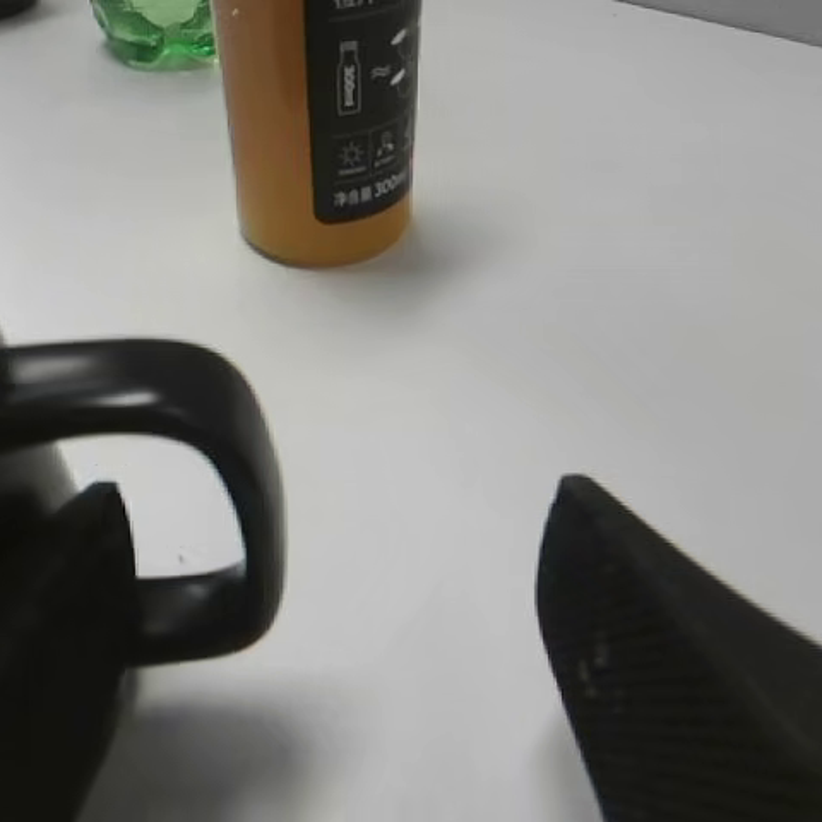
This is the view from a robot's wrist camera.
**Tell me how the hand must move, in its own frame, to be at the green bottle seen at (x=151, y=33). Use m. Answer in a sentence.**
The arm brings its fingertips to the green bottle seen at (x=151, y=33) by translating the gripper 0.07 meters to the left, 0.06 meters up and 0.28 meters forward.

